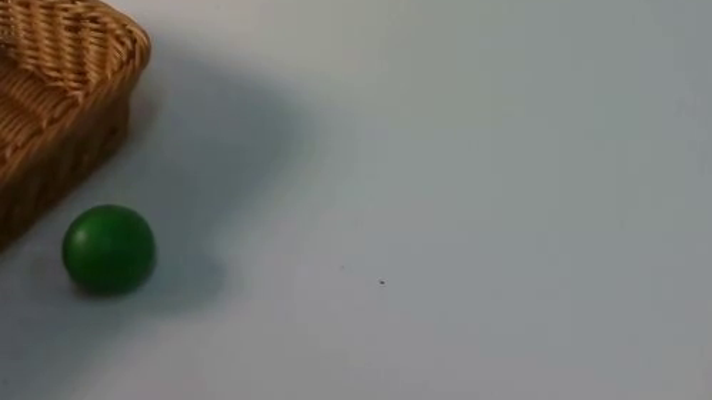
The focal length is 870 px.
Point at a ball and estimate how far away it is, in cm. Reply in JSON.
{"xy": [109, 249], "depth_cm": 43.9}
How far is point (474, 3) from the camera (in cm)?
60.2
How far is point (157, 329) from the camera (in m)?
0.445
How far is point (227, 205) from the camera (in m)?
0.496
